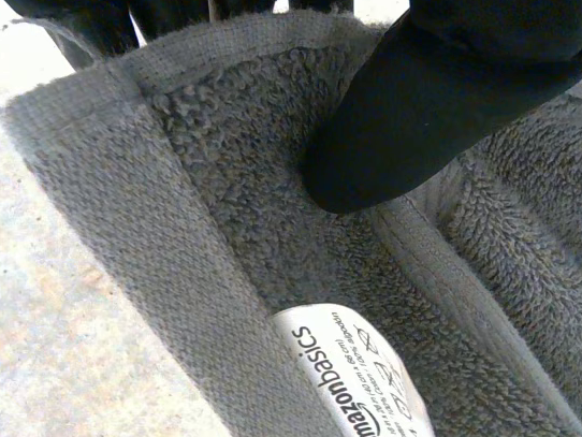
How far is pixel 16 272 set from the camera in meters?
0.593

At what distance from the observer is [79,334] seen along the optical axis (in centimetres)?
60.0

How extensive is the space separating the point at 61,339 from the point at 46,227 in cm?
16.2

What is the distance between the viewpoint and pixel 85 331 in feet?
1.977

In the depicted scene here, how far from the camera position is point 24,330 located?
1.914 feet

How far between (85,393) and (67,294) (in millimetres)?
141

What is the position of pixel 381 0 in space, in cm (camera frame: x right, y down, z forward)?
(17.9, -42.8, 82.8)

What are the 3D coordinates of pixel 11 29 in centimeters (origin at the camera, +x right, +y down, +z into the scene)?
(-41.7, -28.2, 64.2)

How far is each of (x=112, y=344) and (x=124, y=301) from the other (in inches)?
2.46

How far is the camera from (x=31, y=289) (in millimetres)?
595

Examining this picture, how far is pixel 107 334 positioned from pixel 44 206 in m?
0.206

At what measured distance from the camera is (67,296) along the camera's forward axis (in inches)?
23.79

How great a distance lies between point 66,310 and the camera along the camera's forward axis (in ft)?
1.971

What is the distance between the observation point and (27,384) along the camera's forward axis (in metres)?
0.573

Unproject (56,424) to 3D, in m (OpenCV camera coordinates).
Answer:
(-0.320, 0.282, 0.573)

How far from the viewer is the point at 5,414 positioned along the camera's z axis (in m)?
0.561
